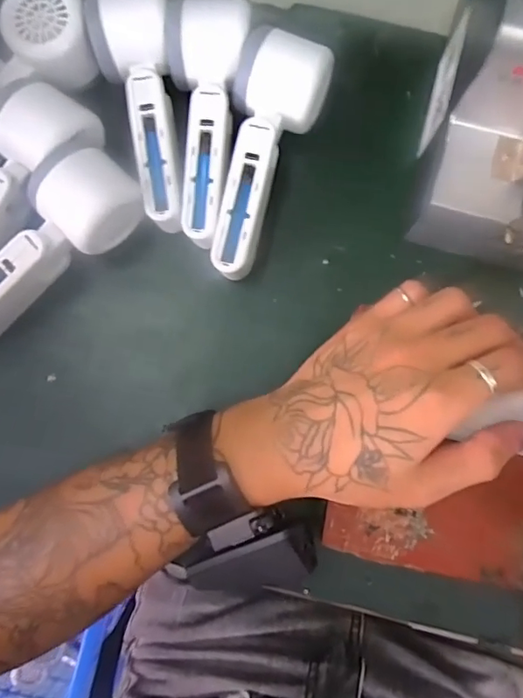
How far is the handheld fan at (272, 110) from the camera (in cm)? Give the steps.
Edges: (300, 36), (215, 269)
Actual size ≈ 16.5 cm
Size in pixels = sqrt((300 - 215)^2 + (269 - 36)^2) = 248 px
Focal length ≈ 520 px
Depth = focal length * actual size / size in pixels = 520 * 16.5 / 248 = 34.6 cm
